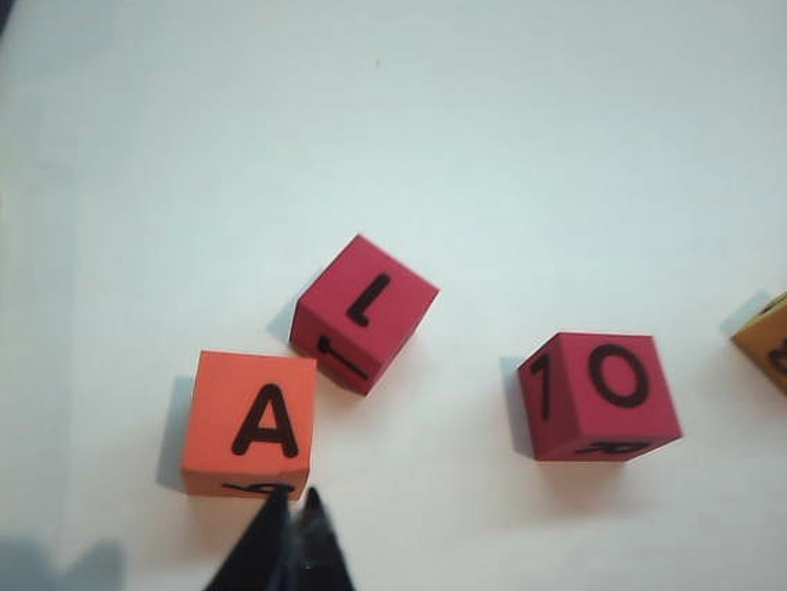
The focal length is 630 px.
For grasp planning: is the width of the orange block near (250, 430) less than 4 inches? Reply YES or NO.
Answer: YES
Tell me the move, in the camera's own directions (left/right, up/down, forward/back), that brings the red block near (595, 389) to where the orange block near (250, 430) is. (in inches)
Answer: 6.1 inches to the left, 0.4 inches down, 1.4 inches back
